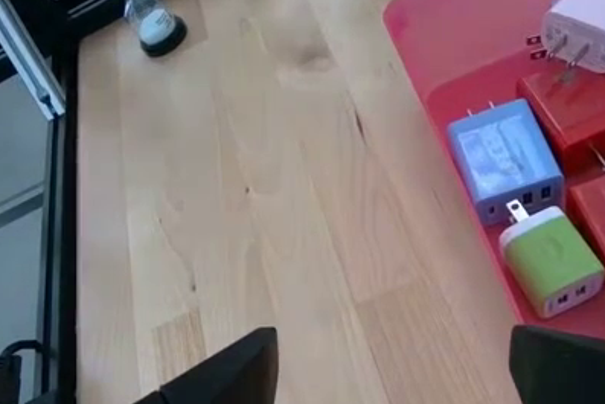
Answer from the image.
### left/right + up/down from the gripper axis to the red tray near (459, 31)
5.3 centimeters right, 8.4 centimeters up

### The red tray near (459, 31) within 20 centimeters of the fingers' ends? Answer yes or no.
No

